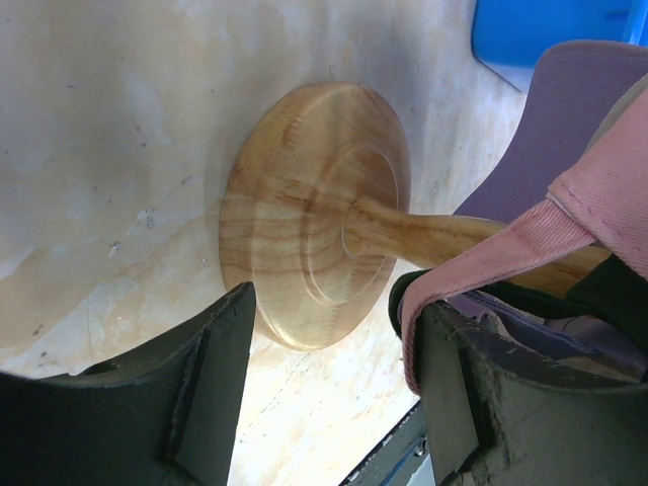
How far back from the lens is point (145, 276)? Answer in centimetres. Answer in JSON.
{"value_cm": 15.7}
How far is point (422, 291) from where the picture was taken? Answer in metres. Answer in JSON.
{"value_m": 0.128}
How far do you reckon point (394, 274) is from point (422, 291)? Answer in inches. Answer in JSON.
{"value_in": 8.3}
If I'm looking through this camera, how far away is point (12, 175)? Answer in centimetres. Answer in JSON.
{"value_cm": 11.5}
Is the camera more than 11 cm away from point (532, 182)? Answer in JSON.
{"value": true}
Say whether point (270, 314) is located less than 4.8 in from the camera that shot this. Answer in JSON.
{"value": false}
